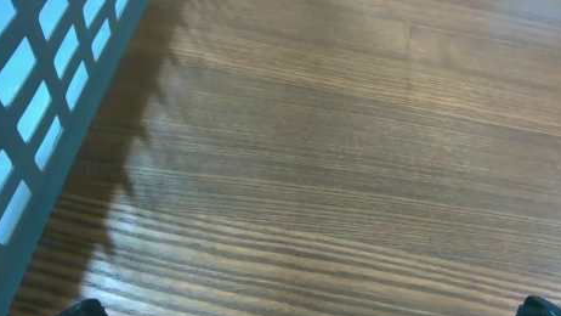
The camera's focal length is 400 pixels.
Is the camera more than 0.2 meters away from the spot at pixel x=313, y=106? Yes.
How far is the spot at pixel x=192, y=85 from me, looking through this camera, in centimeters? Roughly 29.5 centimeters.
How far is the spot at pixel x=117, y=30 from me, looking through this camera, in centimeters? Roughly 26.6 centimeters.
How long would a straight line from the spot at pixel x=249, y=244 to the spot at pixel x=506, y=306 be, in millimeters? Roughly 158 millimeters.
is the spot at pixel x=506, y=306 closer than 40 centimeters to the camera Yes.
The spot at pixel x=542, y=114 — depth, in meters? Roughly 0.311 meters.
